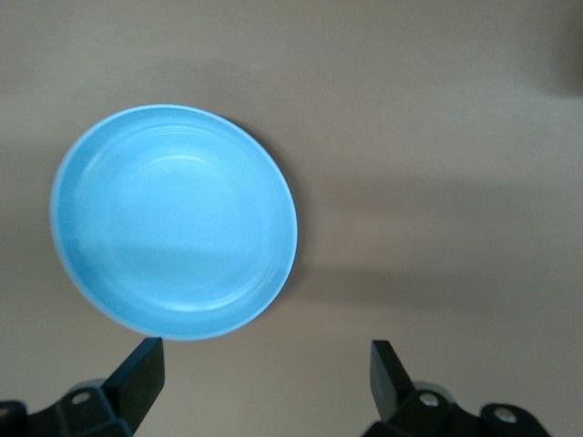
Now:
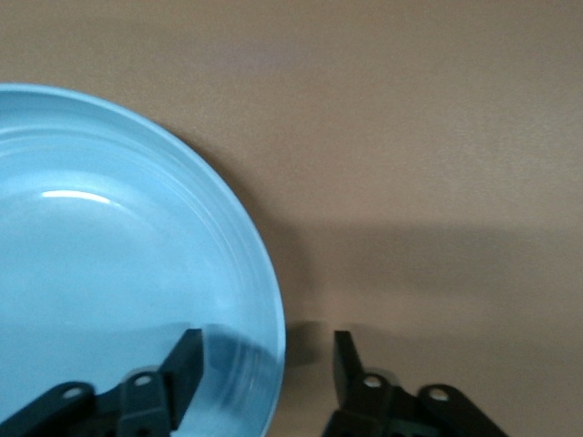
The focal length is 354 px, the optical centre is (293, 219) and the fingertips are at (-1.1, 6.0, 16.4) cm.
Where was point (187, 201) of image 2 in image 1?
[245, 161]
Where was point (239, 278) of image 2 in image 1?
[274, 205]
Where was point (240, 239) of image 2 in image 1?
[274, 182]
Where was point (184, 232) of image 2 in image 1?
[244, 177]
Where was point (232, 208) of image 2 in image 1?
[270, 165]
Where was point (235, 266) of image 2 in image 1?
[272, 198]
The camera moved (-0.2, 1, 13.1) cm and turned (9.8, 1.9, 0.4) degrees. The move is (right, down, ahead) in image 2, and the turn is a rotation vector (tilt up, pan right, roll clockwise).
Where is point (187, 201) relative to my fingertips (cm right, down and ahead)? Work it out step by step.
In image 1: (245, 161)
Lens distortion: small
Corrected for the turn = (245, 161) rotated by (-9.8, -1.9, -0.4) degrees = (233, 222)
Parallax in x = 233 − 187 = 46 px
Pixels from centre = 233 − 293 = -60 px
Depth = (focal length × move right − pixels from centre × move ahead) / parallax = (354 × (-0.2) − (-60) × 13.1) / 46 = (-70.8 − (-786)) / 46 = 715.2 / 46 = 15.5 cm
Right of the camera = (x − centre x) × depth / focal length = (187 − 293) × 15.5 / 354 = -4.6 cm
Down from the camera = (y − centre y) × depth / focal length = (201 − 219) × 15.5 / 354 = -0.8 cm
From the fingertips = (right, down, depth) − fingertips = (-4.6, -0.8, 15.5) − (-1.1, 6.0, 16.4) = (-3.5, -6.8, -0.9) cm
Between the fingers? no
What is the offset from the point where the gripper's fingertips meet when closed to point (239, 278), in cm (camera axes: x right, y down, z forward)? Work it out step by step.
In image 1: (274, 205)
Lens distortion: small
Corrected for the turn = (274, 205) rotated by (-9.8, -1.9, -0.4) degrees = (262, 266)
Parallax in x = 262 − 239 = 23 px
Pixels from centre = 262 − 293 = -31 px
Depth = (focal length × move right − pixels from centre × move ahead) / parallax = (354 × (-0.2) − (-31) × 13.1) / 23 = (-70.8 − (-406.1)) / 23 = 335.3 / 23 = 14.6 cm
Right of the camera = (x − centre x) × depth / focal length = (239 − 293) × 14.6 / 354 = -2.2 cm
Down from the camera = (y − centre y) × depth / focal length = (278 − 219) × 14.6 / 354 = 2.4 cm
From the fingertips = (right, down, depth) − fingertips = (-2.2, 2.4, 14.6) − (-1.1, 6.0, 16.4) = (-1.1, -3.6, -1.8) cm
Between the fingers? no
